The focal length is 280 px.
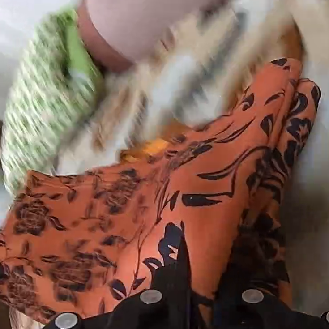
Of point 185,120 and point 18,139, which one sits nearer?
point 185,120

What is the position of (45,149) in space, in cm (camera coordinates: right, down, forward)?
(-33.2, -4.1, 71.3)

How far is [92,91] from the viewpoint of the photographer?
0.632 m

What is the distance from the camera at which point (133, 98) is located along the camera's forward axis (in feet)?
1.746

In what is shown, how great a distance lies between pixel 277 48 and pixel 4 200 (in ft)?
4.307

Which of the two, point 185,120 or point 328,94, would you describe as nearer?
point 328,94

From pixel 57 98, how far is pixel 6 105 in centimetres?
92.0

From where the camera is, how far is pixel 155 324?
0.075 m

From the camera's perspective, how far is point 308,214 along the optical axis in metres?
0.196

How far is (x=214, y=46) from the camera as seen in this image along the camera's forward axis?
390 mm

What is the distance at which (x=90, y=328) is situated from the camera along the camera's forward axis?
7.3cm

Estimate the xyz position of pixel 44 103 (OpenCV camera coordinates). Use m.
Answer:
(-0.302, -0.150, 0.631)

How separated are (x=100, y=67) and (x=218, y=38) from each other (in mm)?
409

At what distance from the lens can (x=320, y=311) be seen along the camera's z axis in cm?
15.5

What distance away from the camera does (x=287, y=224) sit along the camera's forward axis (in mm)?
207

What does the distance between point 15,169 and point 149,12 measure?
58.4 cm

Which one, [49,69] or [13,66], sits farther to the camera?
[13,66]
